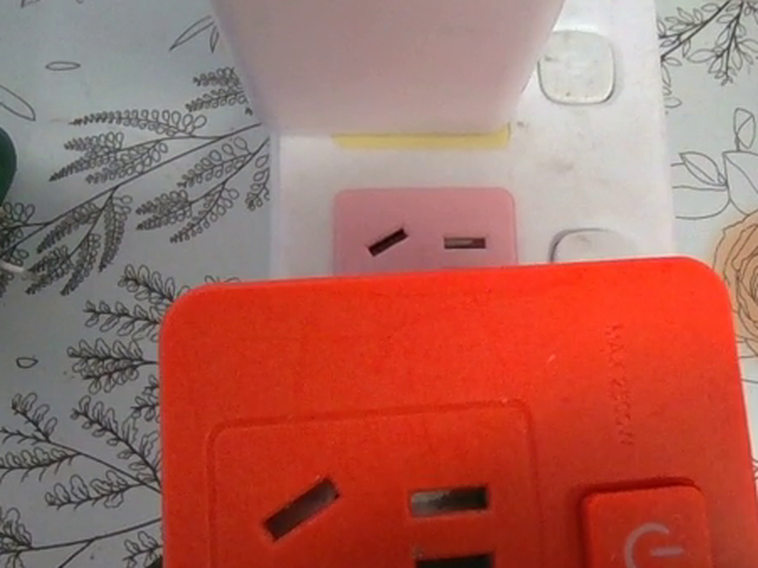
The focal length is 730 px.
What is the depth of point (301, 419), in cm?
6.9
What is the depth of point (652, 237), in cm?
14.0
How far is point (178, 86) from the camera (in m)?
0.166
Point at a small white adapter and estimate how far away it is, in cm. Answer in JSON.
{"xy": [390, 9], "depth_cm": 9.3}
